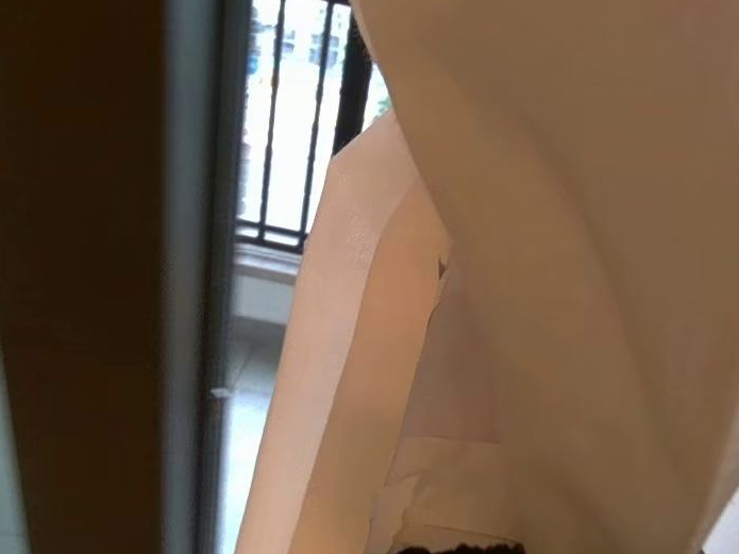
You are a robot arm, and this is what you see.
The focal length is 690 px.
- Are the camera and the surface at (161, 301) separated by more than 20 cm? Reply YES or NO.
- YES
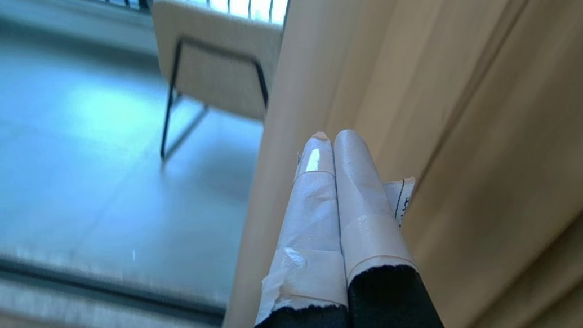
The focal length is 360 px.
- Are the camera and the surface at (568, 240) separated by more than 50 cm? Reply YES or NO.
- NO
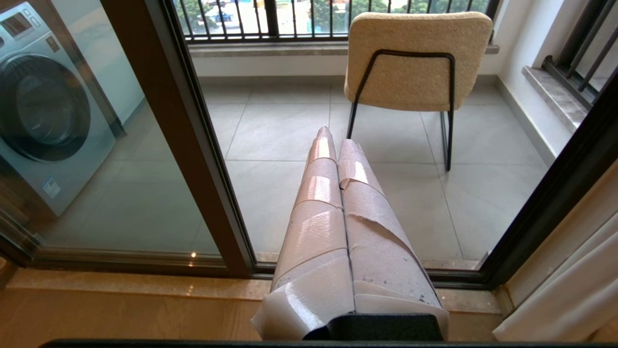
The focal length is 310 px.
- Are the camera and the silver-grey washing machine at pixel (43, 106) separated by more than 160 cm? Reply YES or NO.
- NO
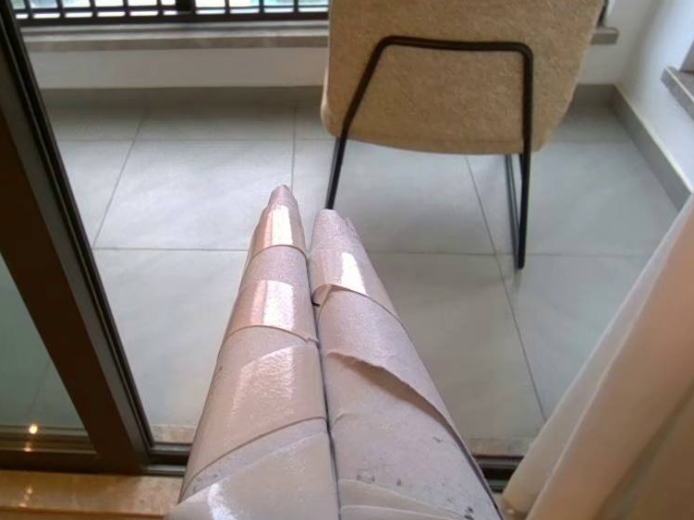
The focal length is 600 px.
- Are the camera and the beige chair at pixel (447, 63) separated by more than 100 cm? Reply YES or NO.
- YES
